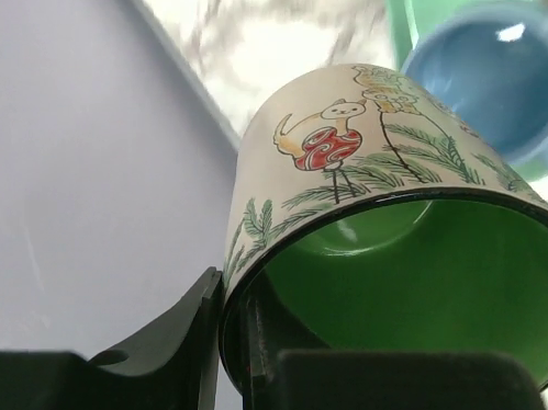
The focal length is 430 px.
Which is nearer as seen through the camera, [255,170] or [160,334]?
[160,334]

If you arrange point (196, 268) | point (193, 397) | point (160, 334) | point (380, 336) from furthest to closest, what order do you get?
1. point (196, 268)
2. point (380, 336)
3. point (160, 334)
4. point (193, 397)

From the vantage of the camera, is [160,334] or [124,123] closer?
[160,334]

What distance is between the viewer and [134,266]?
35.0 centimetres

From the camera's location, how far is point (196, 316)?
95mm

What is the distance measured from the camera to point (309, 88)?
0.547 ft

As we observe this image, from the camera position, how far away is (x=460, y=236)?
16.8 centimetres

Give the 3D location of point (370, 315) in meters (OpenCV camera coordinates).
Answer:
(0.038, 0.044, 0.171)

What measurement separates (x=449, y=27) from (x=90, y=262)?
29.1 cm

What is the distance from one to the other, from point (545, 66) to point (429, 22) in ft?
0.321

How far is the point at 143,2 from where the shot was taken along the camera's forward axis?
0.449 m

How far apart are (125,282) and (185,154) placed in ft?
0.508

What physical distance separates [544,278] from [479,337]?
31mm

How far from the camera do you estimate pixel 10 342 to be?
0.269 metres

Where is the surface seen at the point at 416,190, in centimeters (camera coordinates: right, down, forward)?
(3.3, -0.3, 10.0)

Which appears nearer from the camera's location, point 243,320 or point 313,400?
point 313,400

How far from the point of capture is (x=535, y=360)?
0.433ft

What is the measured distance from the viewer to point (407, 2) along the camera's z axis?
1.067 feet

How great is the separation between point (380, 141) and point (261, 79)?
1.025 ft

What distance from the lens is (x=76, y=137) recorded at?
362 millimetres

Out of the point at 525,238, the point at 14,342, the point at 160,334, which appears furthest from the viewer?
the point at 14,342

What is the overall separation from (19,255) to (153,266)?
10.5 cm

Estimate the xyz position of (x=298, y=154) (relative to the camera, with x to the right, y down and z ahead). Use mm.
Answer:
(7, -15, 129)
